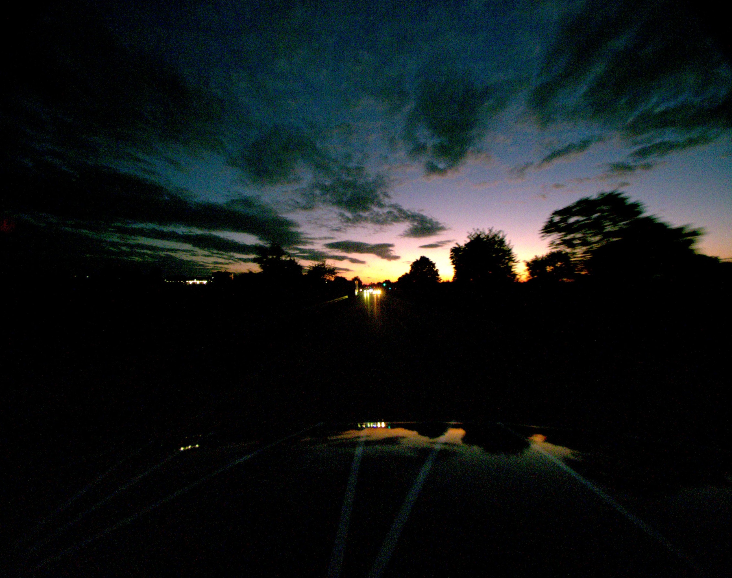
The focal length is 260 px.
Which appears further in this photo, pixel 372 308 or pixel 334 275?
pixel 334 275

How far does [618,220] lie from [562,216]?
5.01 m

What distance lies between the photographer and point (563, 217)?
27698 millimetres

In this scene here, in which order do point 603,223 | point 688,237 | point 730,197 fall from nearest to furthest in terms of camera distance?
point 730,197 → point 688,237 → point 603,223

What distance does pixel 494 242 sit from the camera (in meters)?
43.2

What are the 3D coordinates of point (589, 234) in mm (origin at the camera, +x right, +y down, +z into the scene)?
(19164, -4928, 22193)

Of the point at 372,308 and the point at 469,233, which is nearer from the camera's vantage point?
the point at 372,308

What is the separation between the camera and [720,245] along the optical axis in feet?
46.7

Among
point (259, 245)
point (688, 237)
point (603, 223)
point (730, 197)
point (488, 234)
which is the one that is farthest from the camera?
point (259, 245)

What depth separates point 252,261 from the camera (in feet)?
175

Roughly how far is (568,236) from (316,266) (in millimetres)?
61517

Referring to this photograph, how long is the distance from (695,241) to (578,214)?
7.62m

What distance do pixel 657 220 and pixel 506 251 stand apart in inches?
872

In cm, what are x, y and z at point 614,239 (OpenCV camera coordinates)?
(1986, -422, 2062)

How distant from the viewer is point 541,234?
92.5ft

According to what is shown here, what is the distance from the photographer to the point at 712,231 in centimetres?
1424

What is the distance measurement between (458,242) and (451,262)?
3947 mm

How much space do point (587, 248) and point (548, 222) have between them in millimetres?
4551

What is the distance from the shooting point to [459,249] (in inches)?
2037

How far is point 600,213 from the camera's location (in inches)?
999

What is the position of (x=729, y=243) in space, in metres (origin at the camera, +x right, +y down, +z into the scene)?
(19.64, -2.60, 13.93)

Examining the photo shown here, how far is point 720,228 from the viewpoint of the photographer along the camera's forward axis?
14.0 meters

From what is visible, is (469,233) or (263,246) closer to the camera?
(469,233)
